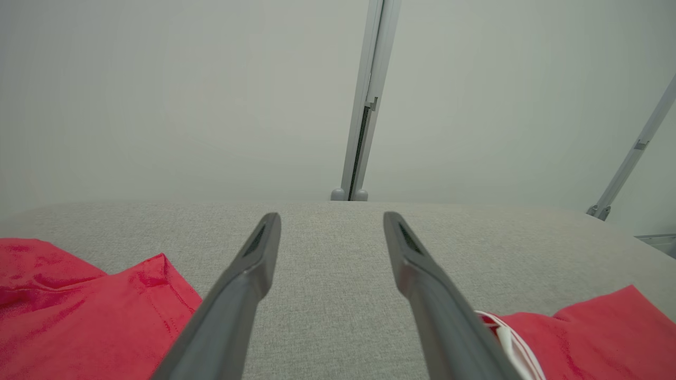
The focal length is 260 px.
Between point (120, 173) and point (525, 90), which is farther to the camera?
point (525, 90)

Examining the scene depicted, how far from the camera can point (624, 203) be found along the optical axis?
0.986 m

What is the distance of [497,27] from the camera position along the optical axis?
62.1 cm

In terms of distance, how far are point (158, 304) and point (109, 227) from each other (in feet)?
0.559

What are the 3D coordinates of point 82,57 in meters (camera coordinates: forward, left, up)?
(0.500, 0.528, 0.292)

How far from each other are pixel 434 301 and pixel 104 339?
22.2 centimetres

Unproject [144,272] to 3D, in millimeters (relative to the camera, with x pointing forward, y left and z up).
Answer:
(222, 170, -64)

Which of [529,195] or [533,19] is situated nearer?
[533,19]

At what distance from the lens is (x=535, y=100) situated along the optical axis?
728 millimetres

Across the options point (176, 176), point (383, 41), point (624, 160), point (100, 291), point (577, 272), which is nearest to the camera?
point (100, 291)

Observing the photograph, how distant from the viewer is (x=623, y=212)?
1012 mm

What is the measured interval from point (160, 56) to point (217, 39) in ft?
0.410

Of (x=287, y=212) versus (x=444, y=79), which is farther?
(x=444, y=79)

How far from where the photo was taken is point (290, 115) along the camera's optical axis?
639 millimetres

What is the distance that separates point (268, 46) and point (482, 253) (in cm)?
57.6

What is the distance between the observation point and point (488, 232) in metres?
0.385

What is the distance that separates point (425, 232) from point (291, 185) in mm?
455

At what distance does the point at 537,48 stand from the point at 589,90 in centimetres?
25.1

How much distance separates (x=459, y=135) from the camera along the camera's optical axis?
74.6 centimetres

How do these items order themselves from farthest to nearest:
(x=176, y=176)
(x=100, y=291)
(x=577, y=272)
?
(x=176, y=176), (x=577, y=272), (x=100, y=291)

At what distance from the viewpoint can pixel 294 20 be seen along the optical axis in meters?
0.546

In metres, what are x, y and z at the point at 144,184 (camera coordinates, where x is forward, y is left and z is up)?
(0.652, 0.498, 0.037)

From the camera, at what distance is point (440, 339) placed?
6.1 centimetres
